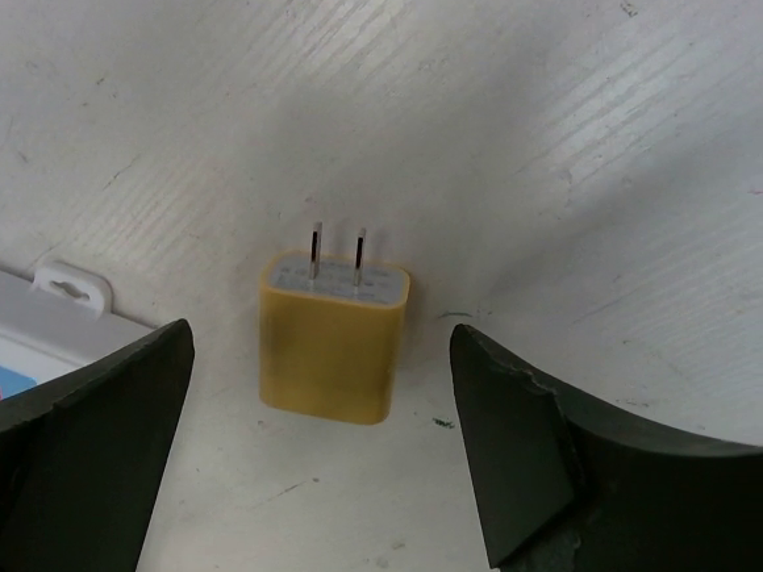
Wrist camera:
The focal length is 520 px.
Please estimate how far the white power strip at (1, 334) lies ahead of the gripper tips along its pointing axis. Estimated 8 mm.
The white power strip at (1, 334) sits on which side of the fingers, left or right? Easy: left.
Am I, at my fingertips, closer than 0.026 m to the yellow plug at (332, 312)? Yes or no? Yes
